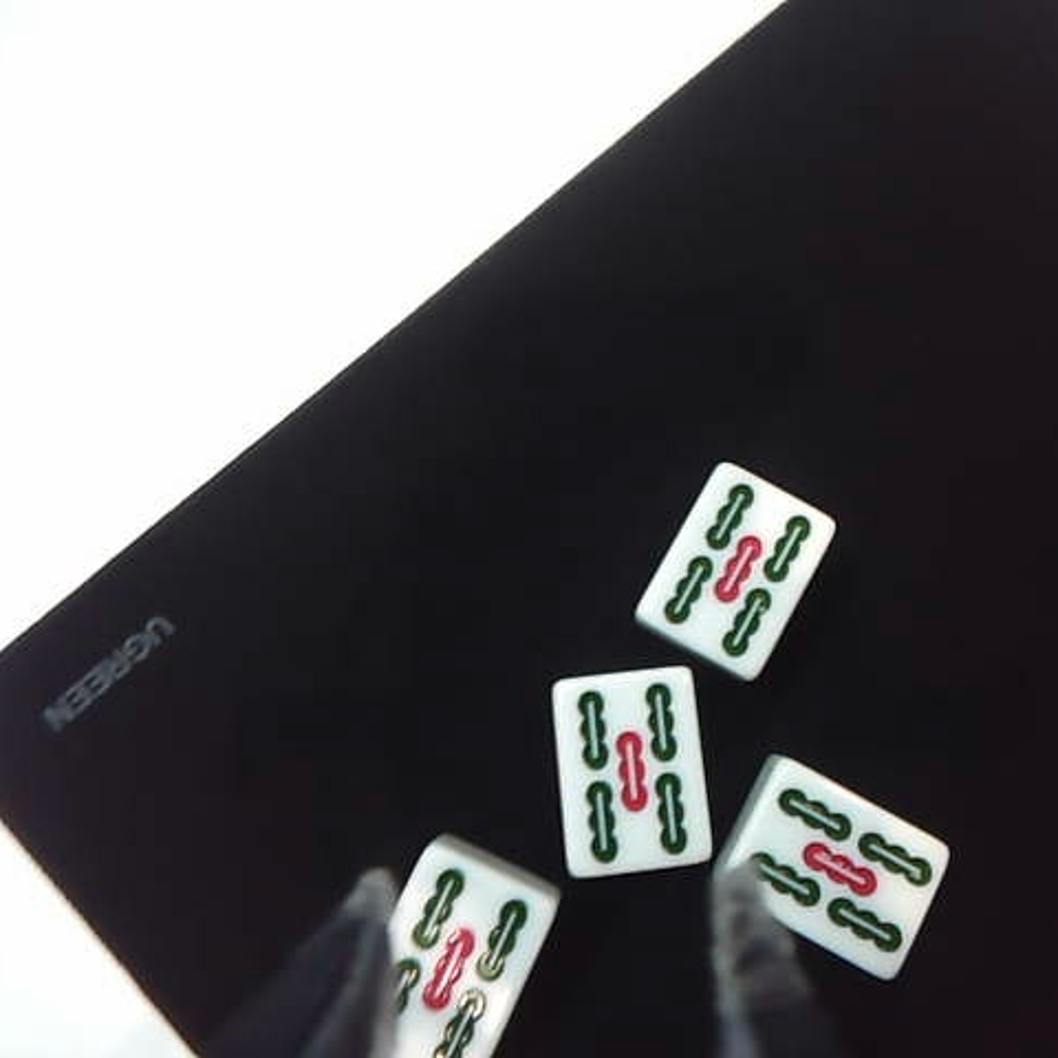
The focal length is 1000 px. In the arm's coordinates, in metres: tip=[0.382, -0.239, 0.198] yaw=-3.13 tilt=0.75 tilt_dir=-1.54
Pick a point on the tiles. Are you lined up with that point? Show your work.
Tiles: at (633, 772)
Spot straight below the gripper: (617, 846)
Gap right in the picture ≈ 0.004 m
Gap up in the picture ≈ 0.016 m
Picture right, in the arm's axes = (cos(yaw), sin(yaw)) = (cos(-3.13), sin(-3.13)) = (-1.000, -0.012)
Picture up, in the arm's axes = (-sin(yaw), cos(yaw)) = (0.012, -1.000)
Move = gap right × picture right + gap up × picture up = 0.004 × (-1.000, -0.012) + 0.016 × (0.012, -1.000) = (-0.004, -0.016) m
New position = tip + move = (0.382, -0.239) + (-0.004, -0.016) = (0.378, -0.255) m
Length of the move = √((-0.004)² + (-0.016)²) = 0.016 m
Lined up (within 0.02 m)? 0.016 < 0.02, so yes
